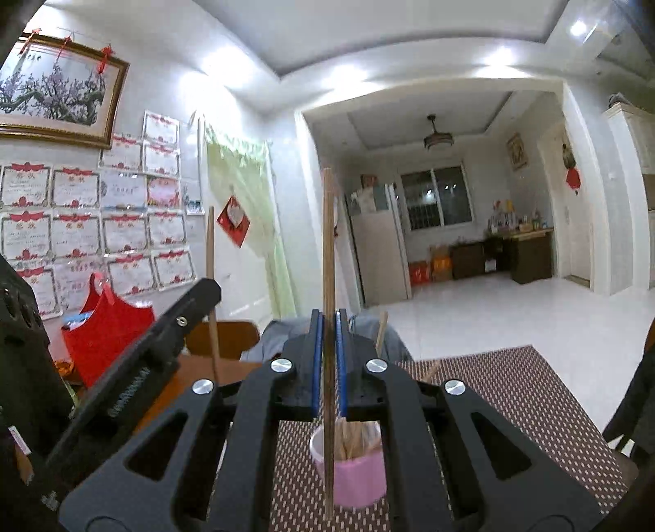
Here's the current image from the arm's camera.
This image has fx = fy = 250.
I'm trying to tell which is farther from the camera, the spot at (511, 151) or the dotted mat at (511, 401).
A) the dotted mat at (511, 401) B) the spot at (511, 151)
B)
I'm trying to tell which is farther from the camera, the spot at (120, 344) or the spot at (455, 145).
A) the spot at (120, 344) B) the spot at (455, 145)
B)
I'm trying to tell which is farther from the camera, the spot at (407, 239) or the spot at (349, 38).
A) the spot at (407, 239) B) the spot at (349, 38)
A)
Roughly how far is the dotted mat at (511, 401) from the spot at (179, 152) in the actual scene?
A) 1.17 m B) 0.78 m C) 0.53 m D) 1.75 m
D)
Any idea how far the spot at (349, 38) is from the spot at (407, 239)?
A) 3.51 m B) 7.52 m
A)
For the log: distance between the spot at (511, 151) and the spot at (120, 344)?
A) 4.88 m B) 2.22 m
A)
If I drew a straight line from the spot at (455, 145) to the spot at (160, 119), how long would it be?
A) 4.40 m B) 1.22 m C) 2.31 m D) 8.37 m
A)
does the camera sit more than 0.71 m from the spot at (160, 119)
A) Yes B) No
A)
